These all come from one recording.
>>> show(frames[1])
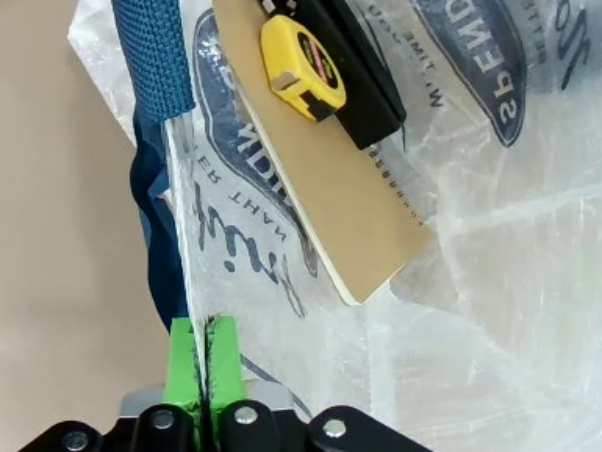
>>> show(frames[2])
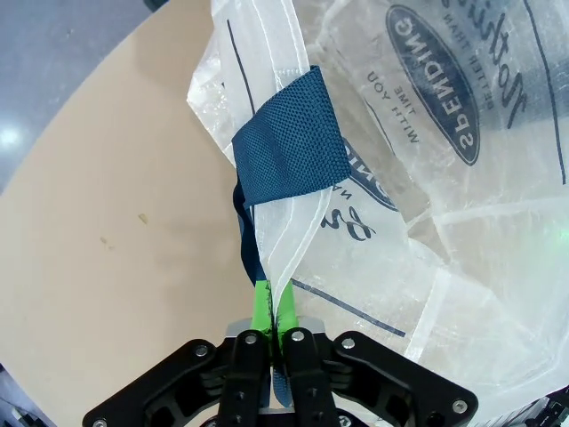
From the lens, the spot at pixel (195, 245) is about 33.5 centimetres away.
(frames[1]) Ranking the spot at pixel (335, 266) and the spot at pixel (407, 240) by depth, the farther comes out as the spot at pixel (407, 240).
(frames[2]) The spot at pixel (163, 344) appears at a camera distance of 33.4 centimetres.
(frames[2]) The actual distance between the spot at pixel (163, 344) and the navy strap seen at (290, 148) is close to 31.5 centimetres.
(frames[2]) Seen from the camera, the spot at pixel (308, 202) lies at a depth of 12.0 centimetres.
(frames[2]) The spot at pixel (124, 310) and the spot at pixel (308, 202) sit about 30.9 centimetres from each other.
